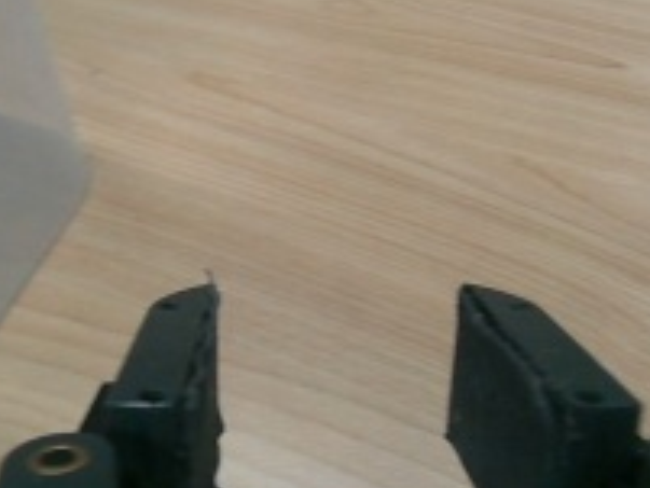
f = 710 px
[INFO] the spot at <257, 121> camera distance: 243 millimetres
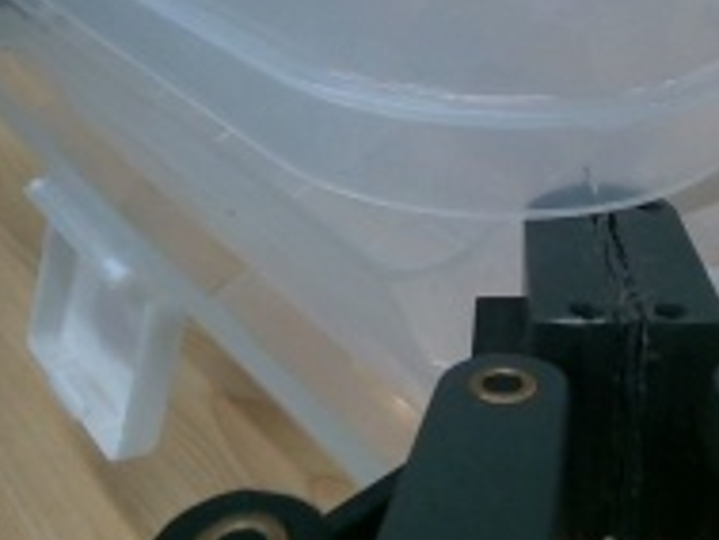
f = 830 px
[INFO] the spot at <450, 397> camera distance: 72 millimetres
